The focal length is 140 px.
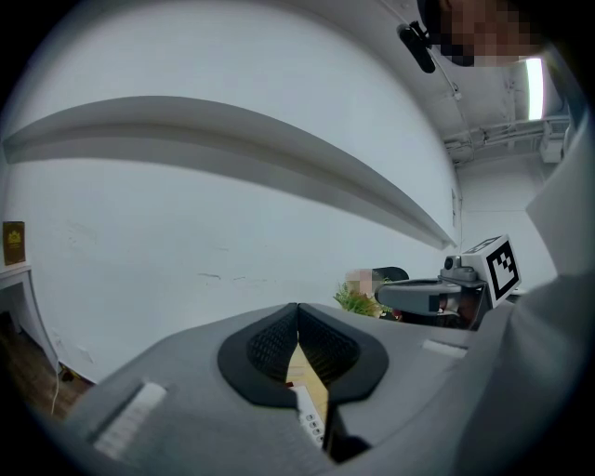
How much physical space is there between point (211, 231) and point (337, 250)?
1.779 feet

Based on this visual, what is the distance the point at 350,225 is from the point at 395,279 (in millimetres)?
477

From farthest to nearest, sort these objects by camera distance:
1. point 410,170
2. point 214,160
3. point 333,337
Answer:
point 410,170 → point 214,160 → point 333,337

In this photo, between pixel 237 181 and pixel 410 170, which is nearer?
pixel 237 181

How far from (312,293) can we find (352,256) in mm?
284

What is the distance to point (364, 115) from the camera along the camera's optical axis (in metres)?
0.491

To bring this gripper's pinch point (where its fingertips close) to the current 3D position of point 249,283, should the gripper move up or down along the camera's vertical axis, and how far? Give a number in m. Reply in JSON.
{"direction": "down", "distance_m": 0.121}

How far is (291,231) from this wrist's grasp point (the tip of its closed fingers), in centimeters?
45.3

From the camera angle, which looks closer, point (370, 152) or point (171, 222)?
point (171, 222)

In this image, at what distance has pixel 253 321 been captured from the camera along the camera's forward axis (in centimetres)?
7.6

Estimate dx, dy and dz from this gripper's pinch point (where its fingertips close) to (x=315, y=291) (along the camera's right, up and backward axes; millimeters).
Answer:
(77, -198, -500)

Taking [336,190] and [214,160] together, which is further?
[336,190]

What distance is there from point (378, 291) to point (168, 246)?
1.904 feet

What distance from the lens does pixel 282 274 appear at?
54.5 cm

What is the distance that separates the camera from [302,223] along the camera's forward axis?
1.886 feet

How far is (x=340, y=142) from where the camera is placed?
1.424 feet

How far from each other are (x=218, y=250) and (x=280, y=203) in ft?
0.935

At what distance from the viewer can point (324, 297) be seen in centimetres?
63.2

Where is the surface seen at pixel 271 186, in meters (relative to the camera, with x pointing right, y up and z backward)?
(-0.096, 0.192, -0.516)

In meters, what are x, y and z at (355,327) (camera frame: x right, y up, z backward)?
(0.031, -0.048, -0.063)

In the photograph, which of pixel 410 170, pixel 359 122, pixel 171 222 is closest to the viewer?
pixel 171 222

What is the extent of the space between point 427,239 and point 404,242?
598 mm

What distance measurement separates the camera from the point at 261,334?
0.065 m

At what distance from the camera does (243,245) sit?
482 millimetres

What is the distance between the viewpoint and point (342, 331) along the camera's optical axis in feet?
0.205

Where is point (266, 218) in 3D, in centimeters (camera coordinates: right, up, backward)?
(-11.4, 6.5, -51.3)

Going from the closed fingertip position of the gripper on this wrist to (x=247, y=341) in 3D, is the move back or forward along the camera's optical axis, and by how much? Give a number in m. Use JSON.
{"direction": "back", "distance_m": 0.055}
